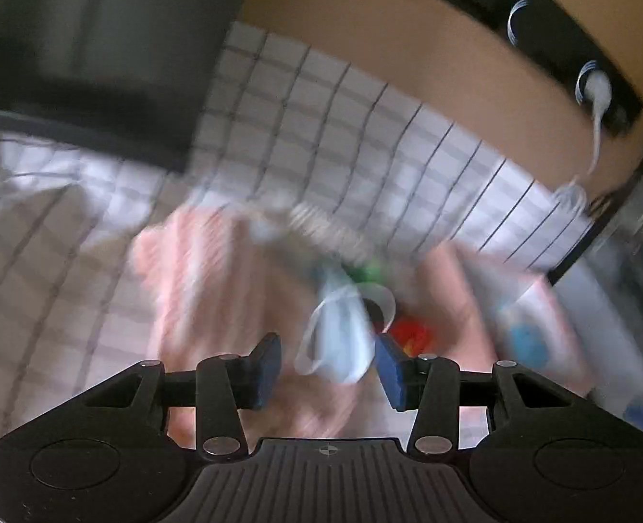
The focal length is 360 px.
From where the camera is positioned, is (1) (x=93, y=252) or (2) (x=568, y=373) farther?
(2) (x=568, y=373)

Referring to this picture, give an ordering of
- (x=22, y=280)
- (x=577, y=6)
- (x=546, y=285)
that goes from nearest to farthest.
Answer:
(x=22, y=280) < (x=577, y=6) < (x=546, y=285)

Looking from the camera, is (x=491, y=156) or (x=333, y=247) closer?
(x=333, y=247)

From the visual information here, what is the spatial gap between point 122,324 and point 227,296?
105 millimetres

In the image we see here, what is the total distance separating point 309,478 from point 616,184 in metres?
0.635

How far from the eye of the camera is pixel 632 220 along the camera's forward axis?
0.355 metres

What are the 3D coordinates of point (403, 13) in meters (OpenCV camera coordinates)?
(0.088, -0.268, 0.314)

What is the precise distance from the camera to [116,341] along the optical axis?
23.8 centimetres

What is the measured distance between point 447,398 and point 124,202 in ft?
1.082

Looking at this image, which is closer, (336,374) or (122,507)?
(122,507)

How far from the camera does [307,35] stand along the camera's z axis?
33.5 cm

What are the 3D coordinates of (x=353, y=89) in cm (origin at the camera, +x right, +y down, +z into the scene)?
(3.6, -19.4, 37.3)

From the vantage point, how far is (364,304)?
26.1 cm

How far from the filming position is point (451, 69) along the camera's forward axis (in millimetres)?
354

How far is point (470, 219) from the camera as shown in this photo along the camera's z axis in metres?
0.459

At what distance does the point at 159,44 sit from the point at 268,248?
180 mm

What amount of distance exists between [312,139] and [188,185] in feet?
0.459

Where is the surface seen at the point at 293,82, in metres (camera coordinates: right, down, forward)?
(-0.031, -0.197, 0.360)

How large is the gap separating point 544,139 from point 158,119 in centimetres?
46.0

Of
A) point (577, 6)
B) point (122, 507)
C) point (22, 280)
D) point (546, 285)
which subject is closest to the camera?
point (122, 507)

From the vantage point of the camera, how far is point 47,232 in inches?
9.81

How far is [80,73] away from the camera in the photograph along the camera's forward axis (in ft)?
0.706

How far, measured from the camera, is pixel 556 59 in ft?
1.024
